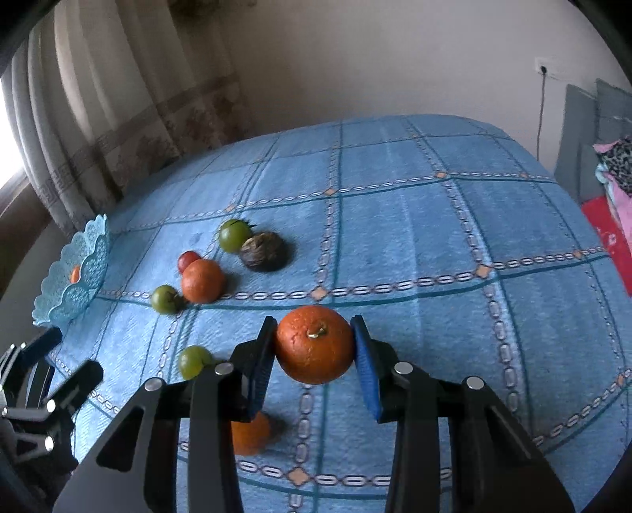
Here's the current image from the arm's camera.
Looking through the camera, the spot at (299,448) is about 10.9 cm away.
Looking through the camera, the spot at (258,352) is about 8.8 cm away.
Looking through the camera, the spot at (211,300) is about 18.9 cm away.
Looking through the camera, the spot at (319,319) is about 10.5 cm away.
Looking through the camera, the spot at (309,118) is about 98.3 cm away.
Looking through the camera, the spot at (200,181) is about 36.6 cm away.
